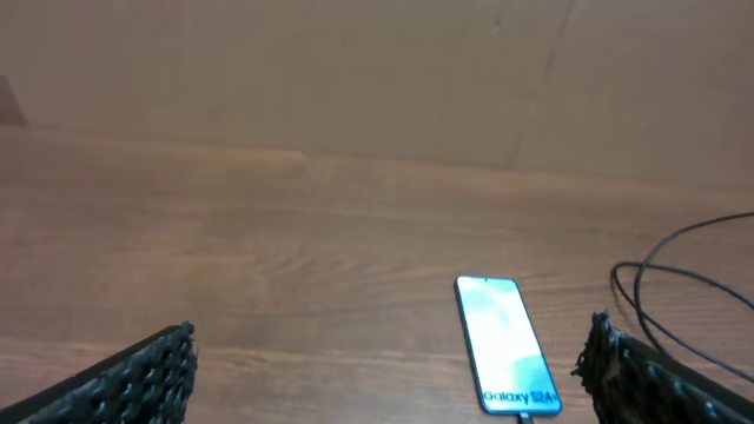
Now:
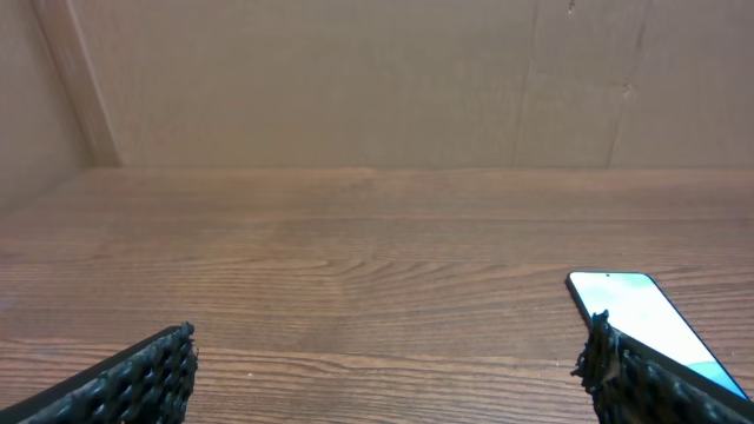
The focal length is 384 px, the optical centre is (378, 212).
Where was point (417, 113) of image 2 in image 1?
[348, 105]
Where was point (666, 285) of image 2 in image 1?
[526, 289]
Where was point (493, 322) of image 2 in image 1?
[391, 320]
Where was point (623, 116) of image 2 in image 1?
[528, 127]
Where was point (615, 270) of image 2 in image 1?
[493, 274]
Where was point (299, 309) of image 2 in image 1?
[229, 306]
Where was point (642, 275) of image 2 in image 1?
[510, 280]
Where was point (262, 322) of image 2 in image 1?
[195, 318]
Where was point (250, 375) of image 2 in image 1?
hidden
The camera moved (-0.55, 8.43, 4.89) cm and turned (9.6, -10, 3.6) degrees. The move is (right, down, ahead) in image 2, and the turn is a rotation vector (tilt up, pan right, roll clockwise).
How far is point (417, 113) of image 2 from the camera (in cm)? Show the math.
Same point in image 1: (348, 105)
Lens distortion: small
Without the rotation = (348, 105) rotated by (-9.6, 10, -3.6) degrees = (411, 172)
Disparity in y = 172 − 113 = 59 px
Pixels from centre = 172 − 212 = -40 px
Depth = (focal length × move down − pixels from centre × move ahead) / disparity = (384 × 8.43 − (-40) × 4.89) / 59 = (3237.12 − (-195.6)) / 59 = 3432.72 / 59 = 58.2 cm
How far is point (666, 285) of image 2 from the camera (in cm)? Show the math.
Same point in image 1: (526, 289)
Lens distortion: small
Without the rotation = (526, 289) rotated by (-9.6, 10, -3.6) degrees = (627, 356)
Disparity in y = 356 − 285 = 71 px
Pixels from centre = 356 − 212 = 144 px
Depth = (focal length × move down − pixels from centre × move ahead) / disparity = (384 × 8.43 − 144 × 4.89) / 71 = (3237.12 − 704.16) / 71 = 2532.96 / 71 = 35.7 cm
